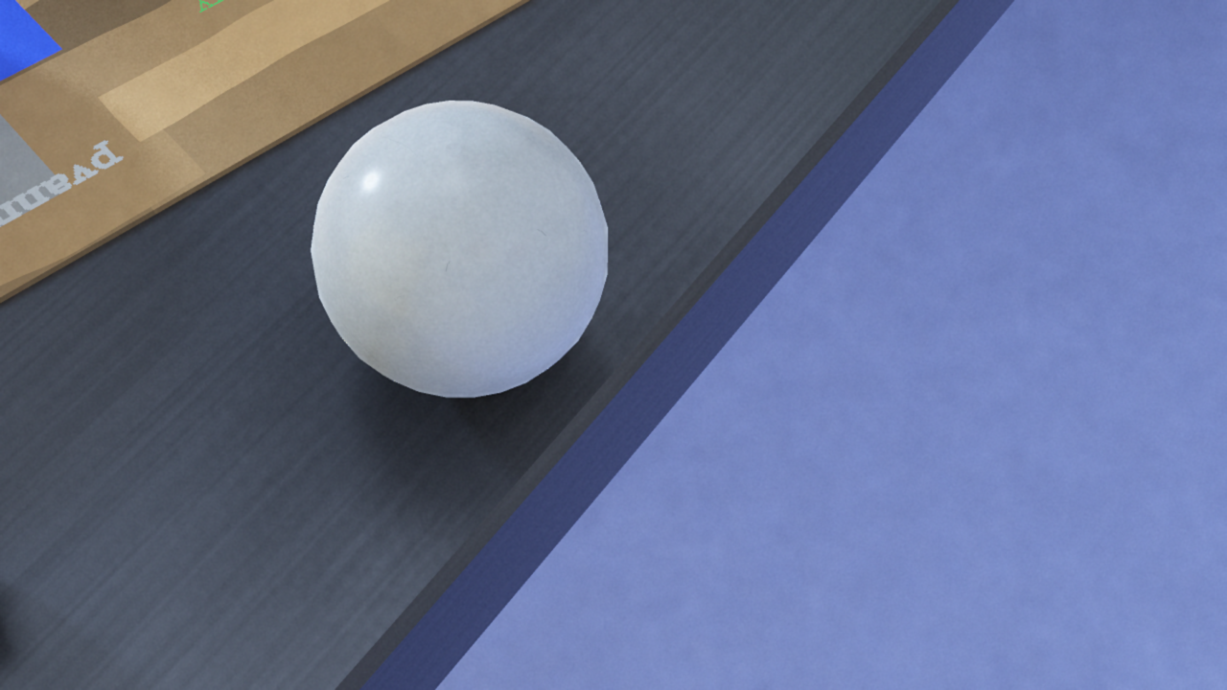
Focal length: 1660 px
Checking: how far is the ball @ <460, 248> from pixel <362, 247> in millimetres? Reply in plain English. -> The distance from the ball @ <460, 248> to pixel <362, 247> is 14 millimeters.
What is the distance between the camera and pixel <798, 47> in millimetres? Reply in plain English. -> Pixel <798, 47> is at a depth of 298 millimeters.
Which one is less deep in the scene, pixel <1112, 673> or the ball @ <460, 248>? Reply in plain English. -> Of pixel <1112, 673> and the ball @ <460, 248>, the lower depth value goes to the ball @ <460, 248>.
Please report the distance between the lens and pixel <775, 609>. I need it in millimetres. Reply in plain English. -> The z-distance from the camera to pixel <775, 609> is 1063 millimeters.
Taking pixel <362, 247> as the closer one, how much farther is pixel <113, 173> in millimetres? Reply in plain English. -> From the camera, pixel <113, 173> is more distant than pixel <362, 247> by 52 millimeters.
